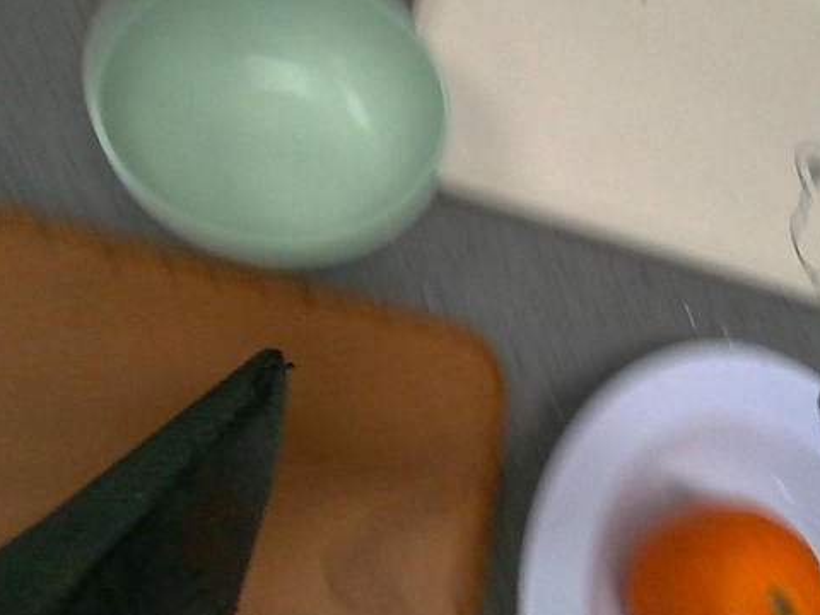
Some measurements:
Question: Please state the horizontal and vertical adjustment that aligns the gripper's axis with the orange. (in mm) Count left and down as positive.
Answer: [-79, 160]

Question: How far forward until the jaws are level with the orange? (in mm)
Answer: 76

